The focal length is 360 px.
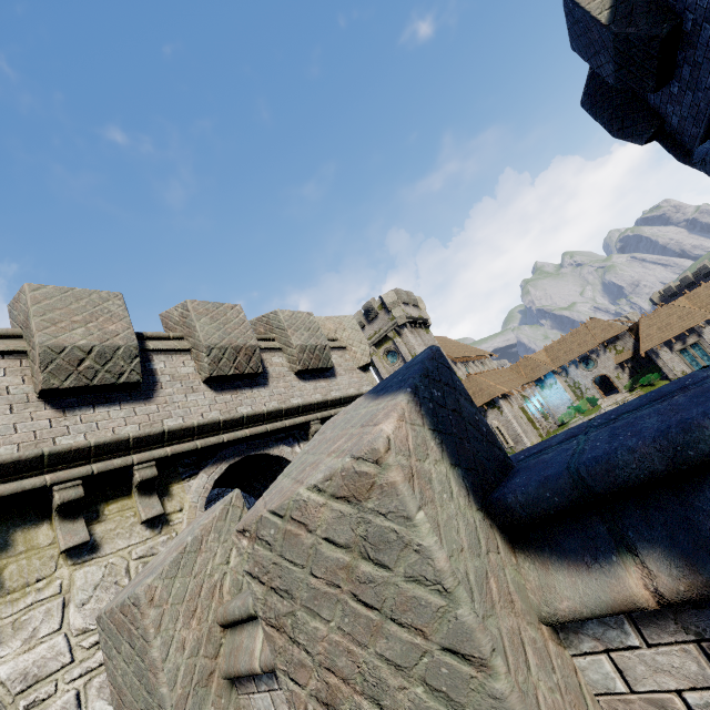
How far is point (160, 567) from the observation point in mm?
3273

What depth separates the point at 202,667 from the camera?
3.05m

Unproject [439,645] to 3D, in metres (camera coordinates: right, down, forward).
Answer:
(0.32, 1.11, 1.36)

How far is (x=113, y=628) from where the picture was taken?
3.42 meters

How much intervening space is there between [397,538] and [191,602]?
2.88m

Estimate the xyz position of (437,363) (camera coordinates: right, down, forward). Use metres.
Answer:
(0.56, 0.06, 2.41)

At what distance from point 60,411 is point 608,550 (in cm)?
667

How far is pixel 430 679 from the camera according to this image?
54.4 inches

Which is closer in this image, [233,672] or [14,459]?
[233,672]

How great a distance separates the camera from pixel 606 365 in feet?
142

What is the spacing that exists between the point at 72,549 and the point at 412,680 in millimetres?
5524

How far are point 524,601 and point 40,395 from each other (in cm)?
643

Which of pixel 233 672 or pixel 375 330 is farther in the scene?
pixel 375 330

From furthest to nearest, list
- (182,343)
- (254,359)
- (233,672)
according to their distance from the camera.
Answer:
(254,359) > (182,343) > (233,672)

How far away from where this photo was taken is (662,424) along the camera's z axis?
4.78ft

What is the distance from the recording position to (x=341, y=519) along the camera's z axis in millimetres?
1643

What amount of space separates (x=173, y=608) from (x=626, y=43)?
29.5 ft

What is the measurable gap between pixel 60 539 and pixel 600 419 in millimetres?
6413

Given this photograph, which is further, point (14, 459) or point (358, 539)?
point (14, 459)

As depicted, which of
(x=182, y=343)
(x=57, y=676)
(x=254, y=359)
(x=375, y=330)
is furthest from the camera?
(x=375, y=330)

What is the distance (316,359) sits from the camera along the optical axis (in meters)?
9.67

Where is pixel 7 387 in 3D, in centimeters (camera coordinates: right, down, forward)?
(-493, 46, 504)

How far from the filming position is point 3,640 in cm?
409
